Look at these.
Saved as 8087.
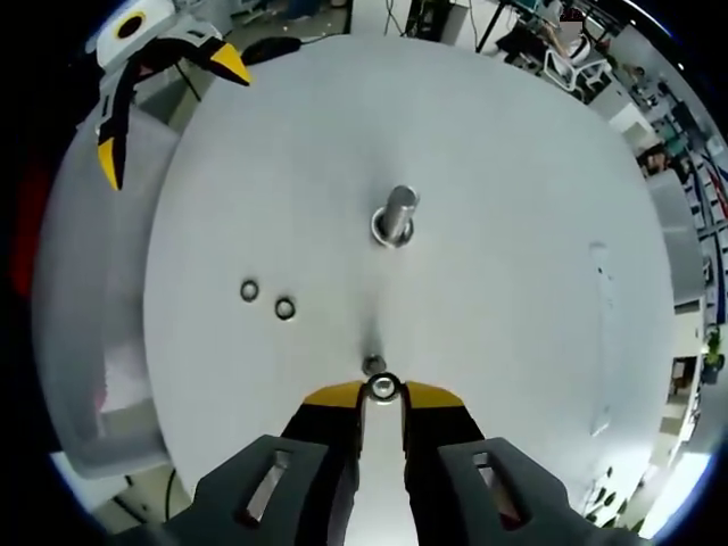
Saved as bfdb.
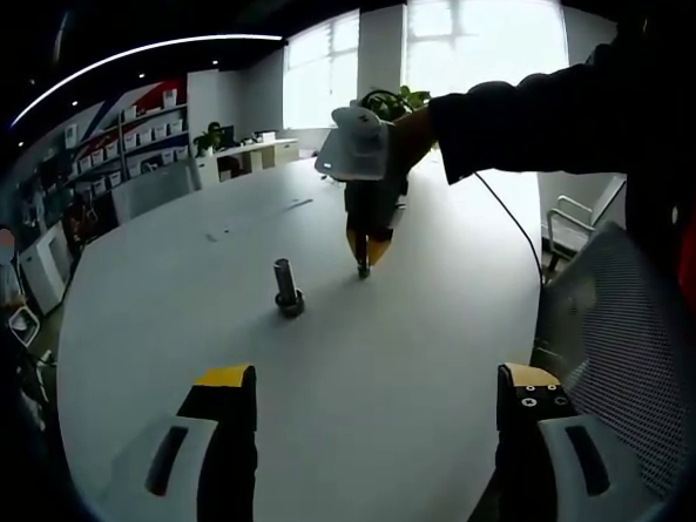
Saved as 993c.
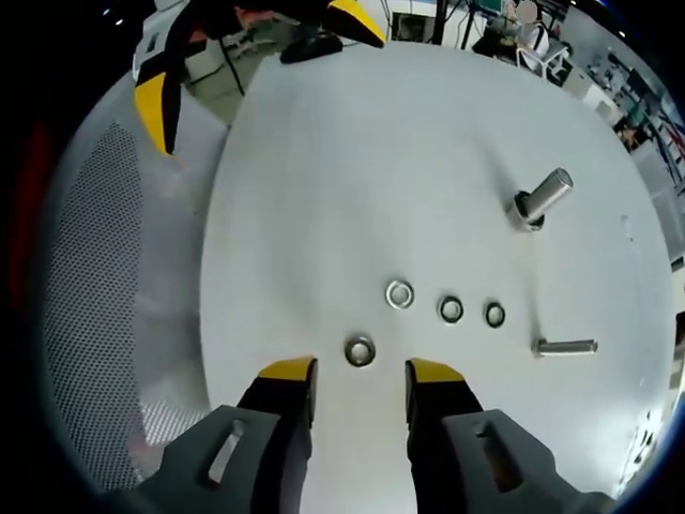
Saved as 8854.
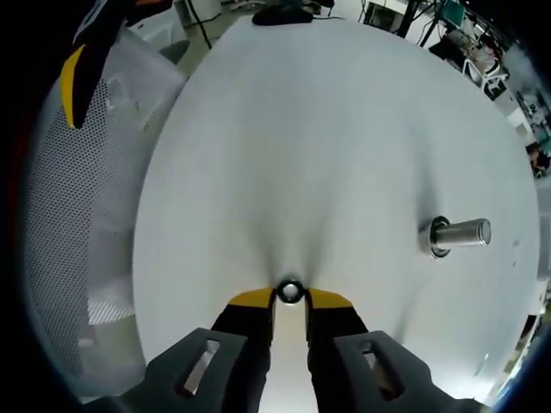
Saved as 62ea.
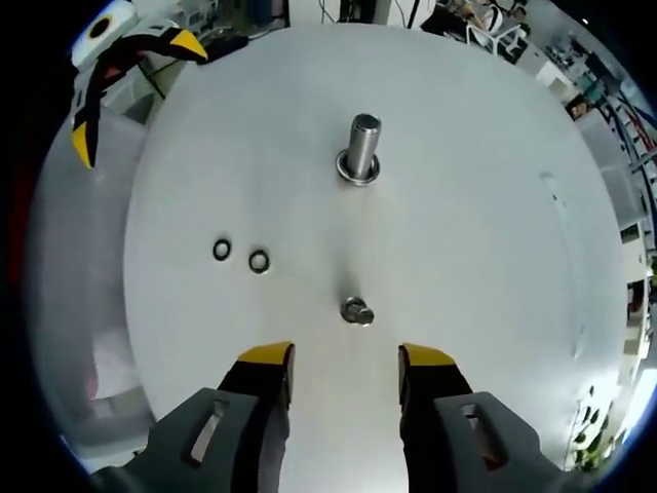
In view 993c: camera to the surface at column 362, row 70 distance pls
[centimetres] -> It's roughly 24.6 cm from the lens.
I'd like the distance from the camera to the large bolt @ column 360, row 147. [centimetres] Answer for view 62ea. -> Its depth is about 13.8 cm.
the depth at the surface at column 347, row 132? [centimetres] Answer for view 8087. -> Approximately 23.3 cm.
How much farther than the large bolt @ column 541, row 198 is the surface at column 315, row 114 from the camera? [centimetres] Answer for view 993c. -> Around 8.8 cm deeper.
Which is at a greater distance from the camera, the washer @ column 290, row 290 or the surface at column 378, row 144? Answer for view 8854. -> The farther one is the surface at column 378, row 144.
